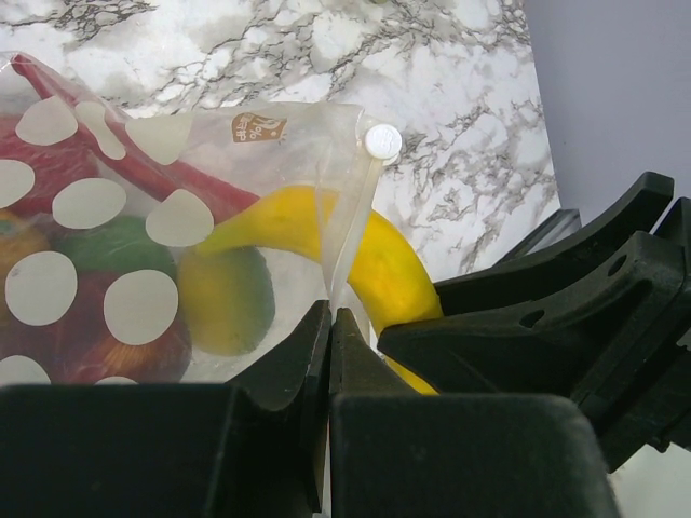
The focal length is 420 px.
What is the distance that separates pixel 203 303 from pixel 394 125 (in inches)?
12.78

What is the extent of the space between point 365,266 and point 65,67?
253 millimetres

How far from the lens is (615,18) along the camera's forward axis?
583 millimetres

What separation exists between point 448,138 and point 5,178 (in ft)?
1.467

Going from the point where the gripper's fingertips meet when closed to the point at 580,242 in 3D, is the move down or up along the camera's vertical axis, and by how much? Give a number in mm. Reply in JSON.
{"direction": "up", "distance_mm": 28}

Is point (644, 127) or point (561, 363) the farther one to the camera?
point (644, 127)

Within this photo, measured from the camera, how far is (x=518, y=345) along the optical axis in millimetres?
153

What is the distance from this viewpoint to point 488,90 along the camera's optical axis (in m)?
0.581

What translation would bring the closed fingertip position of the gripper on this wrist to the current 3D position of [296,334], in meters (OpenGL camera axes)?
(-0.007, 0.001, 0.039)

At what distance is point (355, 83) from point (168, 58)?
0.186 metres

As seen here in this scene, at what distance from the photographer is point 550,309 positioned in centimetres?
14.3

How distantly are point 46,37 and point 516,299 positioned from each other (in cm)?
32.6

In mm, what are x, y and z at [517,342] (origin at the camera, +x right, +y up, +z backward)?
(61, -28, -152)

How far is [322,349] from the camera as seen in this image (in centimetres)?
10.0

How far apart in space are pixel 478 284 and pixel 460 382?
4.7 cm

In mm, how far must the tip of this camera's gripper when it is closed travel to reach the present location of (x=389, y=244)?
52

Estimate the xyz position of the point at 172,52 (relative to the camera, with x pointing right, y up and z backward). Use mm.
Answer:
(-134, 162, -319)

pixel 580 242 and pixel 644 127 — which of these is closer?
pixel 580 242

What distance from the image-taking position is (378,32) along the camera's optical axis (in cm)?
44.9

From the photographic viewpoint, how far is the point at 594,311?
0.405 ft

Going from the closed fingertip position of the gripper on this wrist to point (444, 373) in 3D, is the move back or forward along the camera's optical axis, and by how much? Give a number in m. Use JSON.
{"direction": "forward", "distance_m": 0.037}

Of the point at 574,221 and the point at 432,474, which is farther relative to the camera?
the point at 574,221

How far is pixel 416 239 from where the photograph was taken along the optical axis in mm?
501

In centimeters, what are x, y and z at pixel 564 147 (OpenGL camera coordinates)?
(36.6, 19.9, -71.2)

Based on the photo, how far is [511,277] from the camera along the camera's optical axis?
19.0cm

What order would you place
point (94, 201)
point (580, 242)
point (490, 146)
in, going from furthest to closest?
point (490, 146)
point (94, 201)
point (580, 242)

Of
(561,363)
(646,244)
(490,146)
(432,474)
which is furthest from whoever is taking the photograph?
(490,146)
